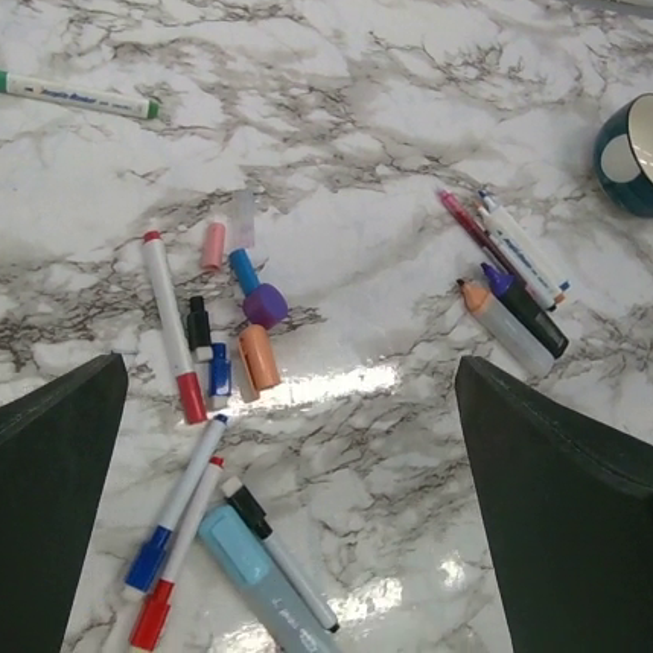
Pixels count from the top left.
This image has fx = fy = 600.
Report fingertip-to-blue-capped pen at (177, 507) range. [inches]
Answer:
8.9
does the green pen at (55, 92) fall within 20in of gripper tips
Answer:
Yes
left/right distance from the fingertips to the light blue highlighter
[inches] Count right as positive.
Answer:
-1.0
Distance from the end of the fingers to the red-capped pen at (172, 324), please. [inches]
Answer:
9.0
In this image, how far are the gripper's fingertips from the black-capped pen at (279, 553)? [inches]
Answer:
9.6
